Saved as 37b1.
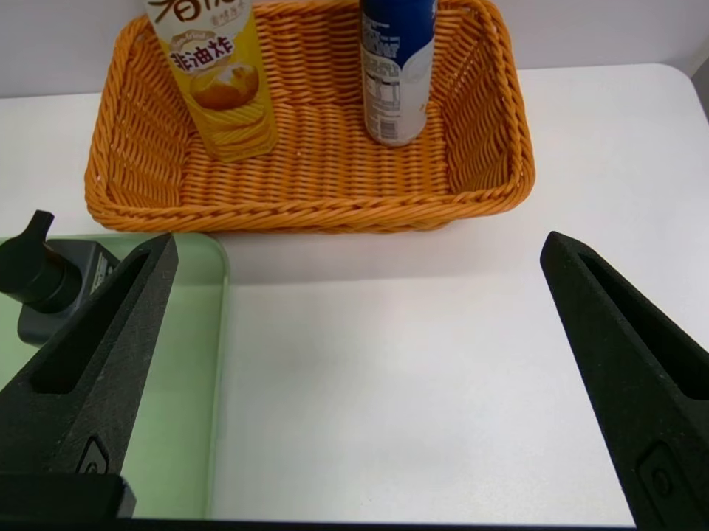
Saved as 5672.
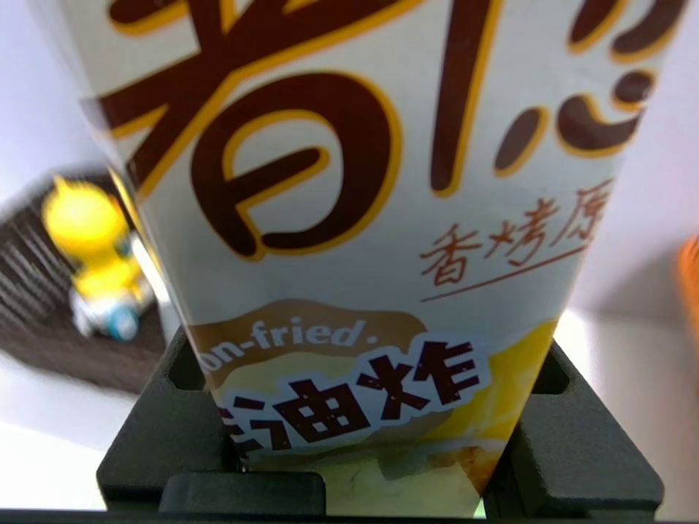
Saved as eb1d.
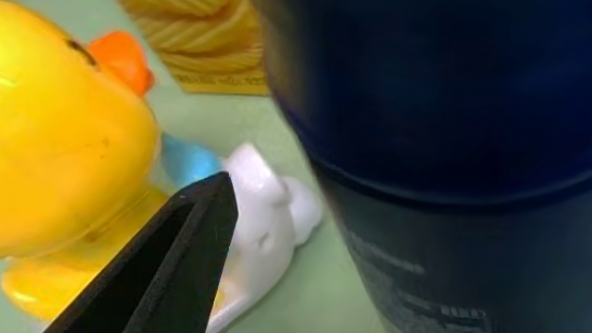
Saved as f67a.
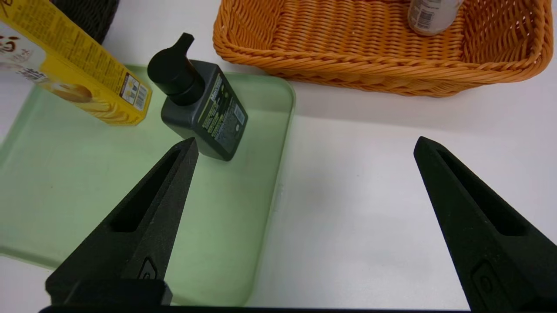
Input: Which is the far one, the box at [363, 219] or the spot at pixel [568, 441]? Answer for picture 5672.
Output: the spot at pixel [568, 441]
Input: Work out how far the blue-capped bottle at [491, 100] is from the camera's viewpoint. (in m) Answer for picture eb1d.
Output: 0.058 meters
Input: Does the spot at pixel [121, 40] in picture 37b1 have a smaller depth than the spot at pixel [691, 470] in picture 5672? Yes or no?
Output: no
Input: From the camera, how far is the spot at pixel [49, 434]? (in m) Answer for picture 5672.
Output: 0.342 meters
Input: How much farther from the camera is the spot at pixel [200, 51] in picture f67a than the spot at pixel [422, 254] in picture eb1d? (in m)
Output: 0.320 meters
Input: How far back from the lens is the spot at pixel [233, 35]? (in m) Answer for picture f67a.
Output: 0.297 meters
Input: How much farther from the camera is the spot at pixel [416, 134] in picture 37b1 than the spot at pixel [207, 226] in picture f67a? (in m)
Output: 0.088 meters
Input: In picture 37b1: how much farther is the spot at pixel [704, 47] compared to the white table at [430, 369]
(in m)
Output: 0.105 meters
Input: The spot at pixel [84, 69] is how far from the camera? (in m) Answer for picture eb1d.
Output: 0.154 meters
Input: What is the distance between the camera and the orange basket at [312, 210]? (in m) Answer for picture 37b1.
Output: 0.301 meters
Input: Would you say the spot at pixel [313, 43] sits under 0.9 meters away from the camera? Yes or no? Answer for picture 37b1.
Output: yes
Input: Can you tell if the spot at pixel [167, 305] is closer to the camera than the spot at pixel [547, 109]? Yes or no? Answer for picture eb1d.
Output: no
